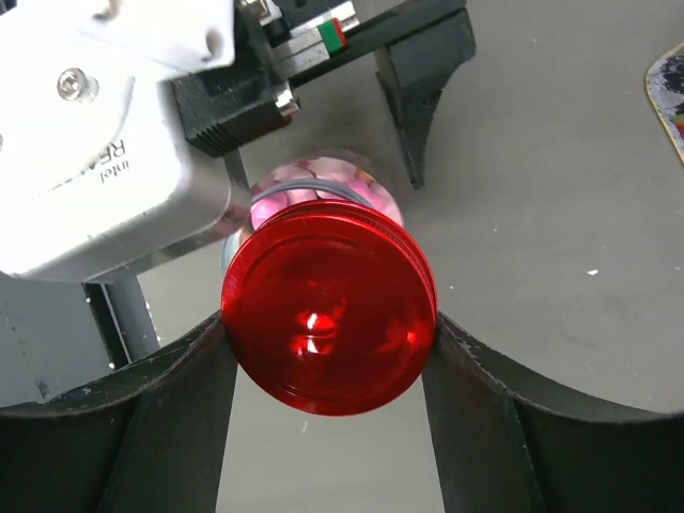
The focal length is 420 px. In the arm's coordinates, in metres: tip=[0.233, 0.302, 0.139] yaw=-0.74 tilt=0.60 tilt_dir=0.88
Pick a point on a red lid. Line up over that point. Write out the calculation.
Red lid: at (328, 298)
Spot straight below the gripper: (331, 316)
Gap right in the picture ≈ 0.000 m
Gap up in the picture ≈ 0.018 m
Picture right, in the arm's axes = (cos(yaw), sin(yaw)) = (cos(-0.74), sin(-0.74)) = (0.738, -0.674)
Picture up, in the arm's axes = (-sin(yaw), cos(yaw)) = (0.674, 0.738)
Move = gap right · picture right + gap up · picture up = 0.000 · (0.738, -0.674) + 0.018 · (0.674, 0.738) = (0.012, 0.013) m
Target = tip + move = (0.233, 0.302) + (0.012, 0.013) = (0.245, 0.315) m
Distance to move = √(0.012² + 0.013²) = 0.018 m
Lined up to begin with (within 0.02 m)? 0.018 < 0.02, so yes
